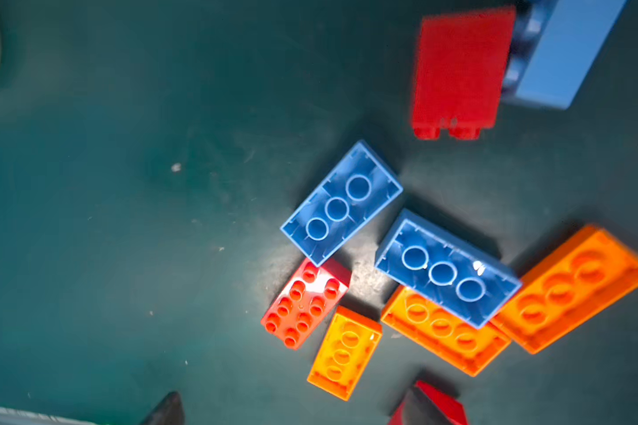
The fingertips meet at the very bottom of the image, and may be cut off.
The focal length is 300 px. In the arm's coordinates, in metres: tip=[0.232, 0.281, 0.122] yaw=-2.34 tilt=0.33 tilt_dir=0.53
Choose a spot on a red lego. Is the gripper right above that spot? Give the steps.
Red lego: pixel (307, 300)
Where the gripper would land: (334, 278)
Gap right in the picture ≈ -0.017 m
Gap up in the picture ≈ -0.017 m
Picture right, in the arm's axes = (cos(yaw), sin(yaw)) = (cos(-2.34), sin(-2.34)) = (-0.696, -0.718)
Picture up, in the arm's axes = (-sin(yaw), cos(yaw)) = (0.718, -0.696)
Move = gap right × picture right + gap up × picture up = -0.017 × (-0.696, -0.718) + (-0.017) × (0.718, -0.696) = (0.000, 0.024) m
Goal = tip + move = (0.232, 0.281) + (0.000, 0.024) = (0.232, 0.305) m
Length of the move = √(0.000² + 0.024²) = 0.024 m
Lined up (within 0.02 m)? 0.024 ≥ 0.02, so no
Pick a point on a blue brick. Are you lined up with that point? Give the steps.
Blue brick: pixel (360, 186)
Where the gripper would land: (334, 278)
Gap right in the picture ≈ 0.010 m
Gap up in the picture ≈ 0.051 m
Picture right, in the arm's axes = (cos(yaw), sin(yaw)) = (cos(-2.34), sin(-2.34)) = (-0.696, -0.718)
Picture up, in the arm's axes = (-sin(yaw), cos(yaw)) = (0.718, -0.696)
Move = gap right × picture right + gap up × picture up = 0.010 × (-0.696, -0.718) + 0.051 × (0.718, -0.696) = (0.030, -0.043) m
Goal = tip + move = (0.232, 0.281) + (0.030, -0.043) = (0.262, 0.238) m
Length of the move = √(0.030² + (-0.043)²) = 0.052 m
Lined up (within 0.02 m)? 0.052 ≥ 0.02, so no
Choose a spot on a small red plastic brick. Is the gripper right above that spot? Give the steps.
Small red plastic brick: pixel (463, 46)
Where the gripper would land: (334, 278)
Gap right in the picture ≈ 0.046 m
Gap up in the picture ≈ 0.108 m
Picture right, in the arm's axes = (cos(yaw), sin(yaw)) = (cos(-2.34), sin(-2.34)) = (-0.696, -0.718)
Picture up, in the arm's axes = (-sin(yaw), cos(yaw)) = (0.718, -0.696)
Move = gap right × picture right + gap up × picture up = 0.046 × (-0.696, -0.718) + 0.108 × (0.718, -0.696) = (0.046, -0.108) m
Goal = tip + move = (0.232, 0.281) + (0.046, -0.108) = (0.278, 0.173) m
Length of the move = √(0.046² + (-0.108)²) = 0.117 m
Lined up (within 0.02 m)? 0.117 ≥ 0.02, so no
